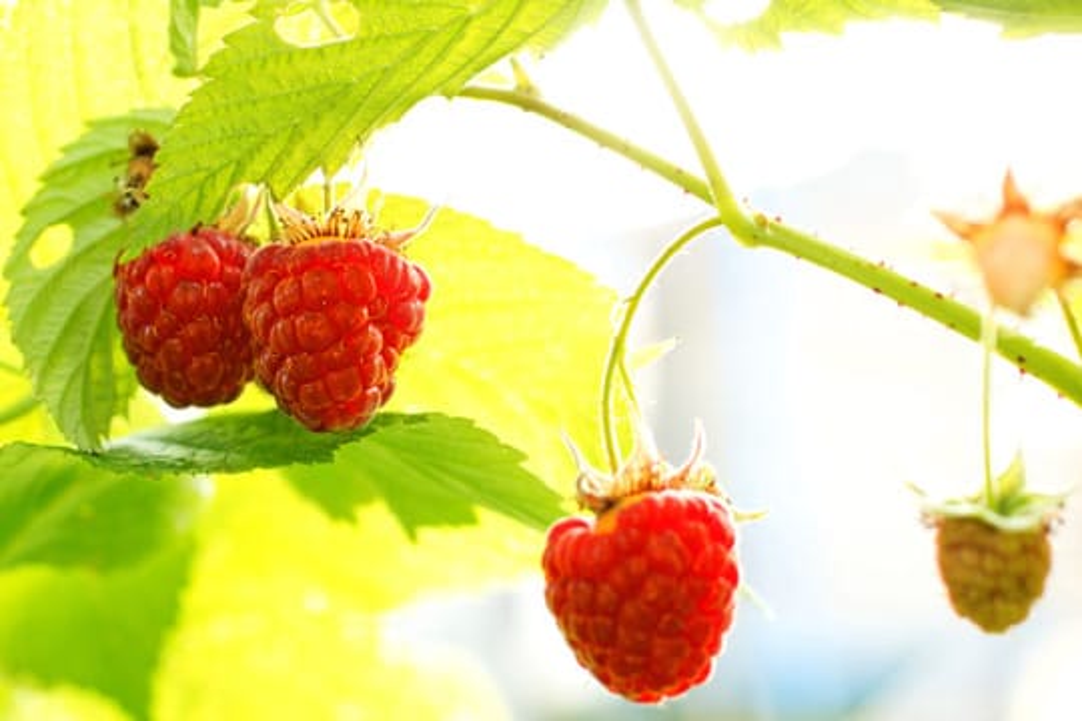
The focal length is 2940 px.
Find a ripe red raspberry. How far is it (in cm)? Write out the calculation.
Position in the image: (646, 577)
Endpoints: (636, 699), (654, 457)
Size in the image = √((654 - 636)² + (699 - 457)²) = 243 px
Real size ≈ 2.4 cm
Depth = focal length × real size / size in the image = 2940 × 2.4 / 243 = 29.0 cm
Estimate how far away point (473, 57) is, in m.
0.28
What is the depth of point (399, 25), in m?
0.28
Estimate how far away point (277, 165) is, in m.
0.29
